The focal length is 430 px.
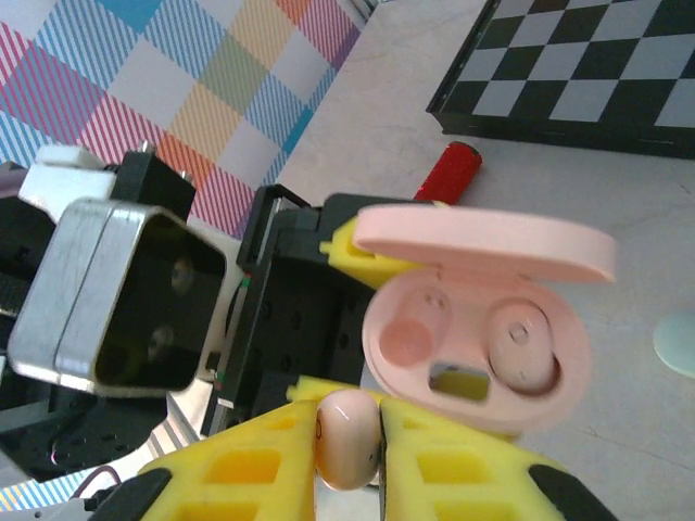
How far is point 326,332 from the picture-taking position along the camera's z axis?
0.170m

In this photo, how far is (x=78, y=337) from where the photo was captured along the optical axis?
8.5cm

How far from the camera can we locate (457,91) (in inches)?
17.62

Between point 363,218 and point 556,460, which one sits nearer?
point 363,218

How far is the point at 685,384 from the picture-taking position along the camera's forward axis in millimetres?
273

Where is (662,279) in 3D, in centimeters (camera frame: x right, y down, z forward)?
(23.0, 1.3, 30.3)

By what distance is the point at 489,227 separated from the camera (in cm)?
8.3

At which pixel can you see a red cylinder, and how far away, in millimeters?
[447,172], 422 millimeters

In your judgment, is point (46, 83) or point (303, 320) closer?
point (303, 320)

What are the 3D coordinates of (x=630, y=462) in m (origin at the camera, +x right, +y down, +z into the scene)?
(0.187, 0.131, 0.275)

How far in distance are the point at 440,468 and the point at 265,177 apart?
70.7 centimetres

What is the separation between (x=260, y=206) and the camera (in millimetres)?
162

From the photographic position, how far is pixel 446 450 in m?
0.069

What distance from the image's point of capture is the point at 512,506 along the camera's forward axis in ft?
0.185

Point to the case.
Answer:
[478,347]

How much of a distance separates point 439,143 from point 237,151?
13.74 inches

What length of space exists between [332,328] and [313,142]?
531 millimetres

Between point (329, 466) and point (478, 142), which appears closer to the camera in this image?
point (329, 466)

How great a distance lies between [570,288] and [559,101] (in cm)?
16.3
